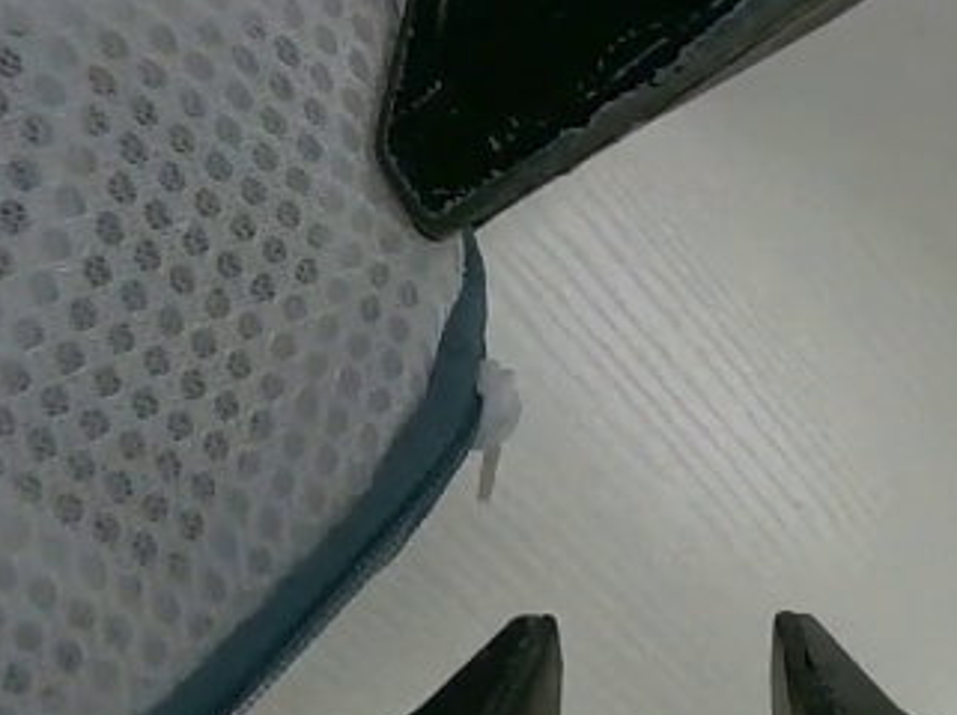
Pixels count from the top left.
Question: In which lateral direction, left or right, does the bag at column 84, row 367 sit relative to the gripper?
Answer: Left.

